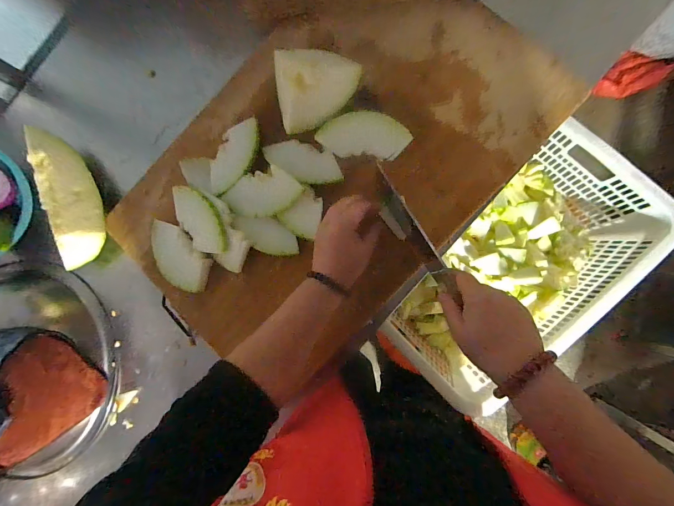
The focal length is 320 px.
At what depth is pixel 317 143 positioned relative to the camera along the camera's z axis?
19.29 inches

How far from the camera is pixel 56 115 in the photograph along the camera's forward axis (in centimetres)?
63.0

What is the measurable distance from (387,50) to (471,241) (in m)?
0.417

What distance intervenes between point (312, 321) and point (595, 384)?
126.3 centimetres

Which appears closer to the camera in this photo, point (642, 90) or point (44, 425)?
point (44, 425)

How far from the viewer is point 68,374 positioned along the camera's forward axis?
507 millimetres

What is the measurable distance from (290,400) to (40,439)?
1.452ft

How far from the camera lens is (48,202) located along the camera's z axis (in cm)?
51.2

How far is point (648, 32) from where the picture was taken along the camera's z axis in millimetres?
1024

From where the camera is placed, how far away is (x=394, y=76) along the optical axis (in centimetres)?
48.9

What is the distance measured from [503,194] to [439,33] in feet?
1.297

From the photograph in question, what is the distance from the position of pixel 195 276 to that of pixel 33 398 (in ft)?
1.019

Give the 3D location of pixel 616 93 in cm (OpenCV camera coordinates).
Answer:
(101.5, -58.0, 115.8)

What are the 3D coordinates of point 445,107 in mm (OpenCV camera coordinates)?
(161, -215, 471)

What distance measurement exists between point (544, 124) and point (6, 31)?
3.138ft

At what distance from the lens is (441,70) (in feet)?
1.565

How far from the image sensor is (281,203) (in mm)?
477

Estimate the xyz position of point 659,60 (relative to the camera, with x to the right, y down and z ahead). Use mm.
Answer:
(1040, -620, 1027)

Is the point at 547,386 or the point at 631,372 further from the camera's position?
the point at 631,372

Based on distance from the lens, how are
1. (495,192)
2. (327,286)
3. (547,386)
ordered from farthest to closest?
(495,192), (327,286), (547,386)

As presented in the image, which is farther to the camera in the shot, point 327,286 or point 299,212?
point 299,212

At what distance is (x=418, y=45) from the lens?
486mm

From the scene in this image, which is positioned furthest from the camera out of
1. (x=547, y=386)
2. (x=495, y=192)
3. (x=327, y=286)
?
(x=495, y=192)
